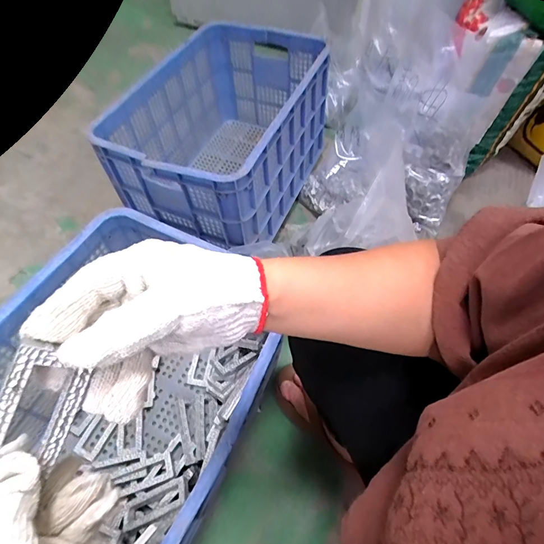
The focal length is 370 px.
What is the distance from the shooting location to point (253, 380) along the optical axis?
1.569ft

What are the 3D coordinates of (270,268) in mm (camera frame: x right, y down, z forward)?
(-1, -2, 261)

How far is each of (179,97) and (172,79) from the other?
5.5cm

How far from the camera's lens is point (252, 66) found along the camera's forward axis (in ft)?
3.16

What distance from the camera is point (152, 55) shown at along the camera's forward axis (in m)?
1.21

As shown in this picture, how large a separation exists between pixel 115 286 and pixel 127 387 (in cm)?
6.4

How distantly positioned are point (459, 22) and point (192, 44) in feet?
1.83

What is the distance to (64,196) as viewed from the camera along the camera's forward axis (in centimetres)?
98.0

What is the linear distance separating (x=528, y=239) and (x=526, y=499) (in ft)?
0.49

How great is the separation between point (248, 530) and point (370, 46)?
121.1 centimetres

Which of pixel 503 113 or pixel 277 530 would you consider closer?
pixel 277 530

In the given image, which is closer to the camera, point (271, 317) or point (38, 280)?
point (271, 317)

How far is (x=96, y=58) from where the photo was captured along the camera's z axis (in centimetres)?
127.1

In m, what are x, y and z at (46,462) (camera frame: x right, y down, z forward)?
(-0.137, 0.116, 0.225)

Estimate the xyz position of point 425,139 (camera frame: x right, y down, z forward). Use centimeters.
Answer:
(36.5, -31.3, 87.8)

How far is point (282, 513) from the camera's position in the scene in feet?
2.12

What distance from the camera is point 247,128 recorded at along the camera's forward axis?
3.608ft

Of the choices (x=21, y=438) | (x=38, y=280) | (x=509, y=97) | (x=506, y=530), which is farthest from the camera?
(x=509, y=97)

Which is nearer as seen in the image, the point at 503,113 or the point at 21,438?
the point at 21,438

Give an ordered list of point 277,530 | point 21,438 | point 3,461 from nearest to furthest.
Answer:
point 3,461 < point 21,438 < point 277,530

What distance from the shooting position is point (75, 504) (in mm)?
240

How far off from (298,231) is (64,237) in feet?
1.88

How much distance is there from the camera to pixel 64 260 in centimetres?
55.3
